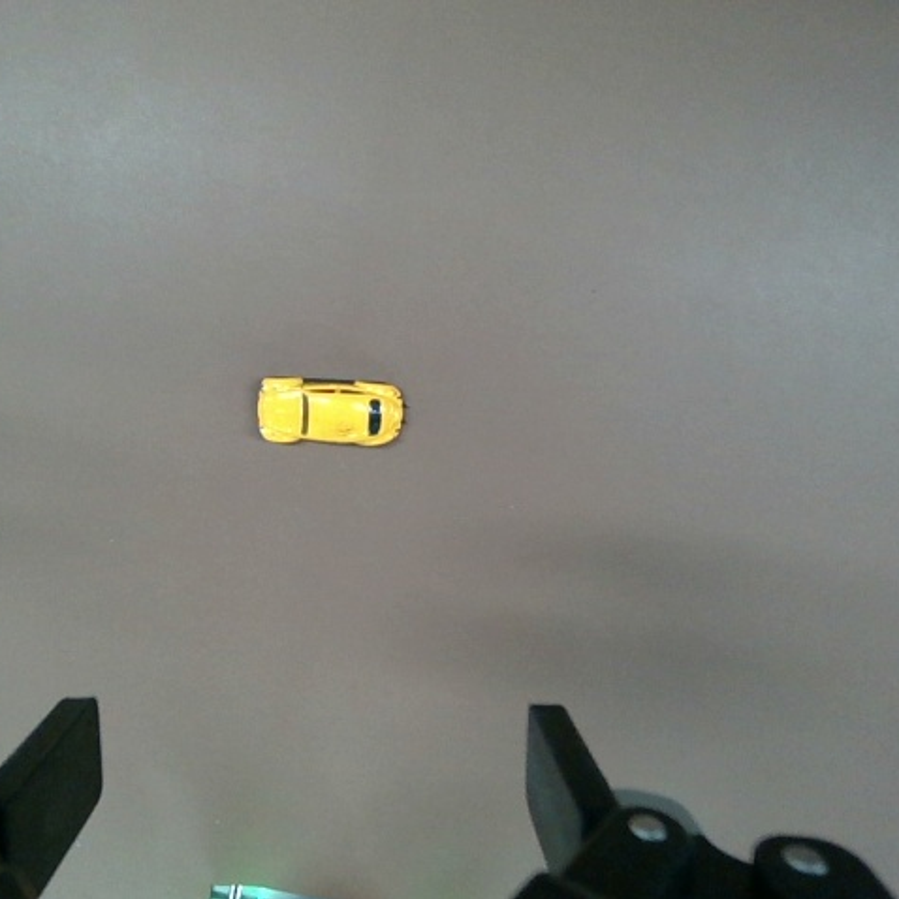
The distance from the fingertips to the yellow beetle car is 37cm.
